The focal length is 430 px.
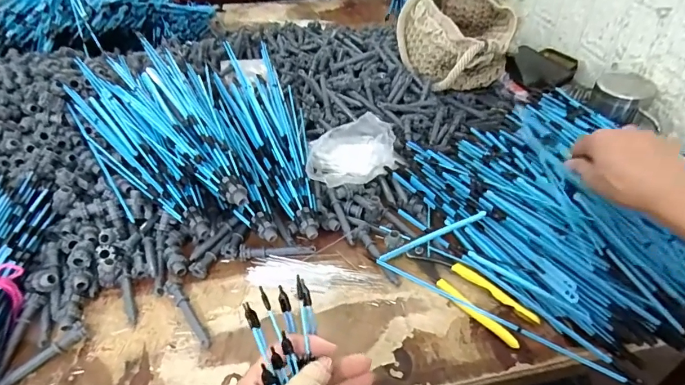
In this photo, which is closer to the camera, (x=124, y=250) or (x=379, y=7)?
(x=124, y=250)

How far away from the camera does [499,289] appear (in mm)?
510

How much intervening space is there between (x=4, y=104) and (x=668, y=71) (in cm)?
102.1

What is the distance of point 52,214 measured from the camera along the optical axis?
1.869 feet

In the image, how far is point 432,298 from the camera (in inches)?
20.19

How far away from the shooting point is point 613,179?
397mm

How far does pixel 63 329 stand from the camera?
47.3cm

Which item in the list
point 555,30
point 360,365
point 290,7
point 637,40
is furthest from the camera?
point 290,7

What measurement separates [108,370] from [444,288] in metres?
0.376

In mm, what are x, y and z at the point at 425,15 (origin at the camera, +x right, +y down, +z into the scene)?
(150, -321, 782)

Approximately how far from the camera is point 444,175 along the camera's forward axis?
59.4 centimetres

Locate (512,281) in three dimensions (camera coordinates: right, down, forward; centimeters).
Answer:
(20.0, 10.4, 50.8)

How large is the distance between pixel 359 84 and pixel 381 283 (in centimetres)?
40.2

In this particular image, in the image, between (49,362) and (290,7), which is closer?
(49,362)

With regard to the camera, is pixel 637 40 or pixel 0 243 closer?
pixel 0 243

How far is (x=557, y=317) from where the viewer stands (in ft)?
1.578

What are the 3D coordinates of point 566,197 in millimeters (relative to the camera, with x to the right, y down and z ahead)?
(277, 6, 533)

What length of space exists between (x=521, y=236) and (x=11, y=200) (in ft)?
2.058

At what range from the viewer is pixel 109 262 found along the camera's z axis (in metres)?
0.509

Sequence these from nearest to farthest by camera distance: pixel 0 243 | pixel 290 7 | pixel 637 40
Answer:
pixel 0 243
pixel 637 40
pixel 290 7

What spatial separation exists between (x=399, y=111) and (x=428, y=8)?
7.88 inches

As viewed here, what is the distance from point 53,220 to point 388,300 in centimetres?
44.7

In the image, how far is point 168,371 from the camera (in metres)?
0.446
